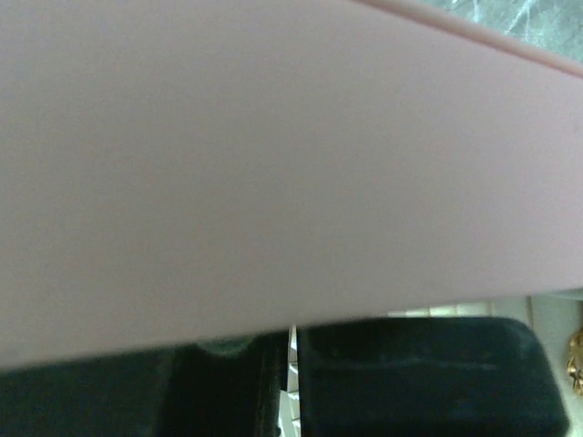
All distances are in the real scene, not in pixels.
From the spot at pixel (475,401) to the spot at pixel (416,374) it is 0.5 centimetres.
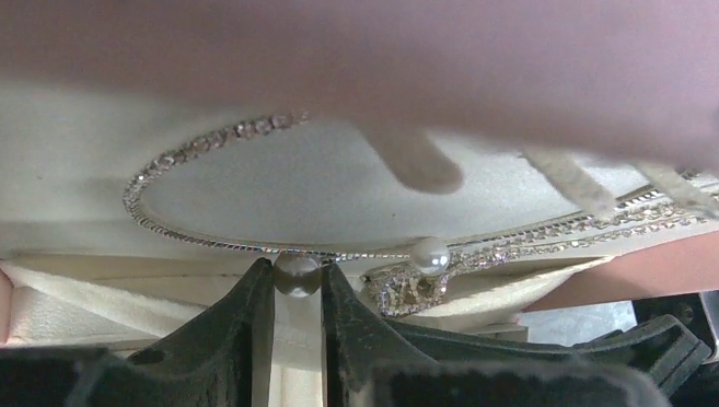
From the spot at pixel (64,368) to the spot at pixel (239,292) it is 7.8 centimetres.
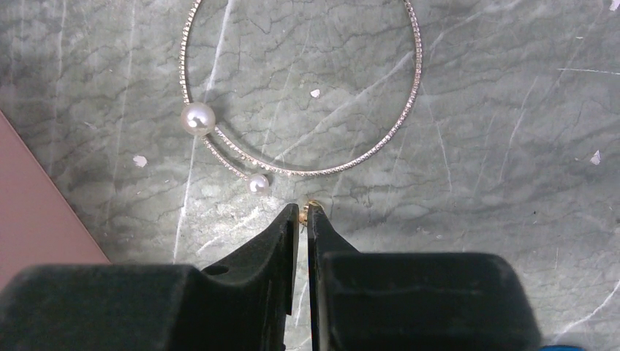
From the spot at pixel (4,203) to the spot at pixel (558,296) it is 27.9 centimetres.
